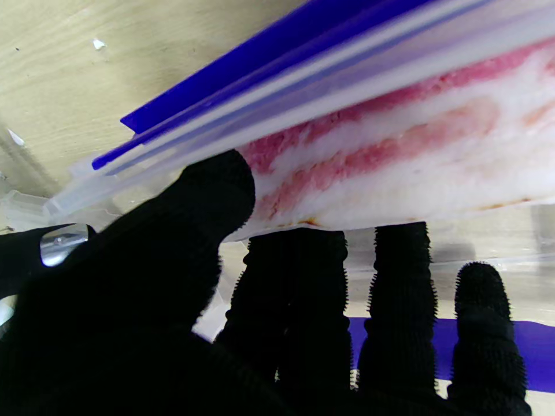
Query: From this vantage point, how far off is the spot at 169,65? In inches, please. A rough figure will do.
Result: Looks like 5 in.
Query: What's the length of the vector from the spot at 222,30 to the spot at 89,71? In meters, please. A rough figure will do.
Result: approx 0.08 m
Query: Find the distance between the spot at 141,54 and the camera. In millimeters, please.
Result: The depth is 134 mm.
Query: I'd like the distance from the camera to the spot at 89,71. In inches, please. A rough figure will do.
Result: That's 6 in.
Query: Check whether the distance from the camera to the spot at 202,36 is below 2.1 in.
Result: no
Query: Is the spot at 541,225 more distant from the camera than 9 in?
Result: no
